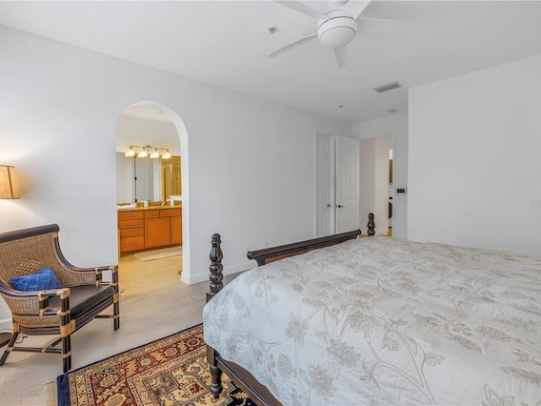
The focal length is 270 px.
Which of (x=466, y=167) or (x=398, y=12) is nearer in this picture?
(x=398, y=12)

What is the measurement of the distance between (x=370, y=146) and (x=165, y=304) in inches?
237

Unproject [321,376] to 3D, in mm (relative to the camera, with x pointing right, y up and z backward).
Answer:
(190, -657, -1025)

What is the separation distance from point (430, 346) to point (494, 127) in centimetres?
347

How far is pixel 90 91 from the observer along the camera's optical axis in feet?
8.87

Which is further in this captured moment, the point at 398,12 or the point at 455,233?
the point at 455,233

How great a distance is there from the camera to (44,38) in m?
2.45

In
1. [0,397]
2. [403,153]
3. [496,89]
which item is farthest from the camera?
[403,153]

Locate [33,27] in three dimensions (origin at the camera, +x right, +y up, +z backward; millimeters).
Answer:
(-2105, 1560, -2304)

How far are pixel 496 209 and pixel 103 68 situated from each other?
4714 millimetres

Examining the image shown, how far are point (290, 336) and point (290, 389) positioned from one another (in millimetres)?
204

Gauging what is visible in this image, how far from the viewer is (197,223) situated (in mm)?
3539

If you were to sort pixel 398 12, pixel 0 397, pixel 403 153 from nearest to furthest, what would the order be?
pixel 0 397, pixel 398 12, pixel 403 153

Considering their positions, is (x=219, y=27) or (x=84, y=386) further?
(x=219, y=27)

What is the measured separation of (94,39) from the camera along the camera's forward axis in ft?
8.24

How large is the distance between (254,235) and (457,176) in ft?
9.39

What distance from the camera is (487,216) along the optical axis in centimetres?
336

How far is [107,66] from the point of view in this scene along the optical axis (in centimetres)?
281

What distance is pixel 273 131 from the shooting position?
4.44 meters

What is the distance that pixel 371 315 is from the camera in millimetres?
1070

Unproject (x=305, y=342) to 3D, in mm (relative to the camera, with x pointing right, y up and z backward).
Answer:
(138, -565, -1096)

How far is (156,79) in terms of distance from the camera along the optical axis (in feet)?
10.4

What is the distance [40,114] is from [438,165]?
181 inches
